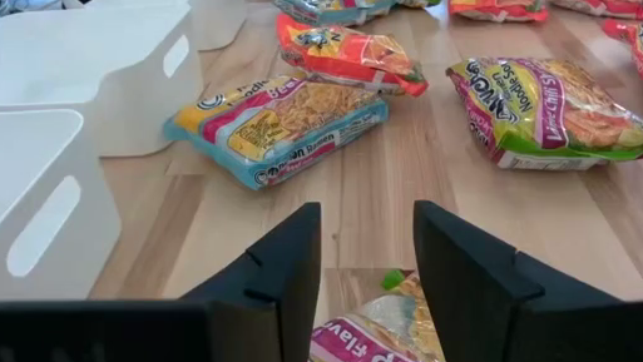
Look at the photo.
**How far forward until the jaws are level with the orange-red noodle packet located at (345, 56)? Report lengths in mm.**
240

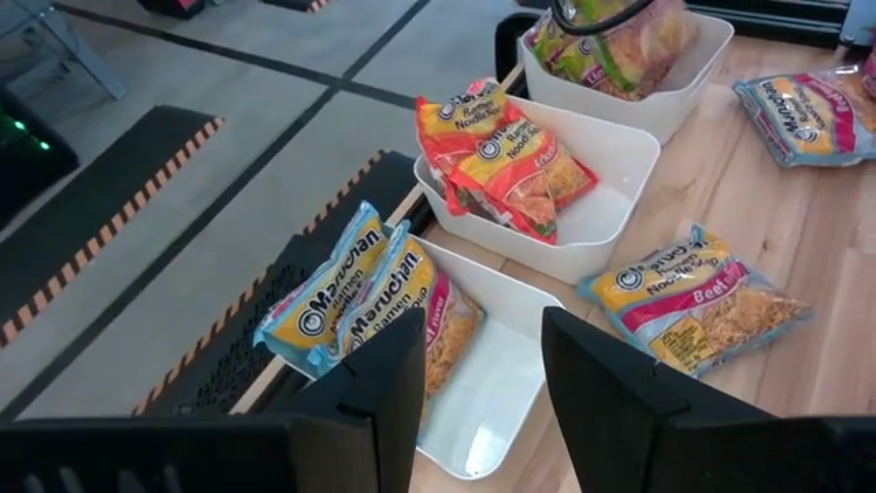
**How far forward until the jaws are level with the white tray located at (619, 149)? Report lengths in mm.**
341

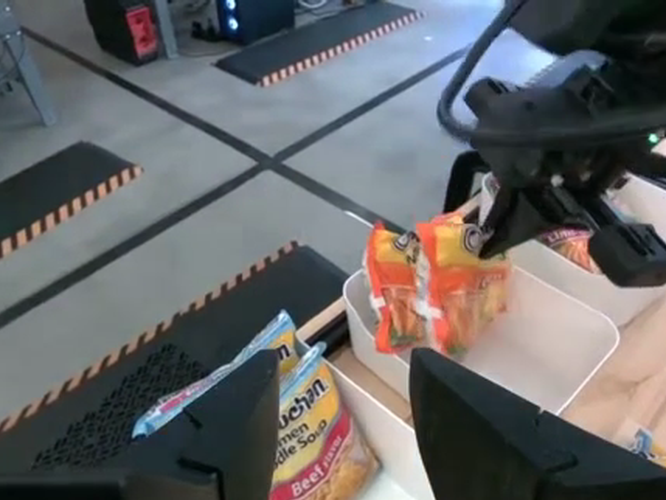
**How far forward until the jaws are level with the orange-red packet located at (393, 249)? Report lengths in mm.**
324

